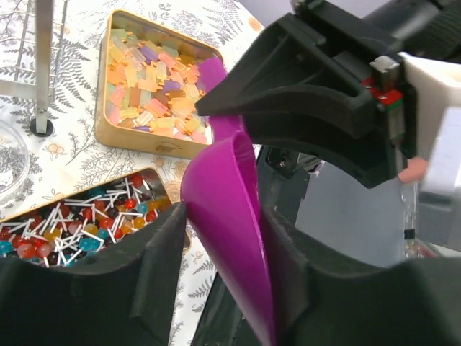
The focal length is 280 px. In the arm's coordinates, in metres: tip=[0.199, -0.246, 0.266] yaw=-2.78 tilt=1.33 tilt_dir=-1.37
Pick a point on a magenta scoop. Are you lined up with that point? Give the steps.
Magenta scoop: pixel (220, 180)
Going straight down, the gripper lands at: (110, 257)
Error right in the picture: about -0.014 m, ignoring height (the point only appears right of the landing spot because of the viewpoint)
Error up in the picture: about 0.006 m
Picture right, in the arm's axes = (cos(yaw), sin(yaw)) = (cos(-2.78), sin(-2.78)) = (-0.935, -0.354)
Picture up, in the arm's axes = (-sin(yaw), cos(yaw)) = (0.354, -0.935)
Move = error right * picture right + error up * picture up = -0.014 * (-0.935, -0.354) + 0.006 * (0.354, -0.935) = (0.015, -0.001) m
Goal = tip + move = (0.199, -0.246) + (0.015, -0.001) = (0.214, -0.247) m
Distance to move = sqrt(0.015^2 + (-0.001)^2) = 0.015 m
Lined up (within 0.02 m)? 0.015 < 0.02, so yes
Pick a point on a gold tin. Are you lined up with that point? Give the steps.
Gold tin: pixel (109, 135)
Going straight down, the gripper lands at: (110, 257)
Error right in the picture: about -0.032 m
Error up in the picture: about 0.139 m
Picture right, in the arm's axes = (cos(yaw), sin(yaw)) = (cos(-2.78), sin(-2.78)) = (-0.935, -0.354)
Picture up, in the arm's axes = (-sin(yaw), cos(yaw)) = (0.354, -0.935)
Move = error right * picture right + error up * picture up = -0.032 * (-0.935, -0.354) + 0.139 * (0.354, -0.935) = (0.079, -0.119) m
Goal = tip + move = (0.199, -0.246) + (0.079, -0.119) = (0.278, -0.365) m
Distance to move = sqrt(0.079^2 + (-0.119)^2) = 0.143 m
Lined up (within 0.02 m)? 0.143 >= 0.02, so no
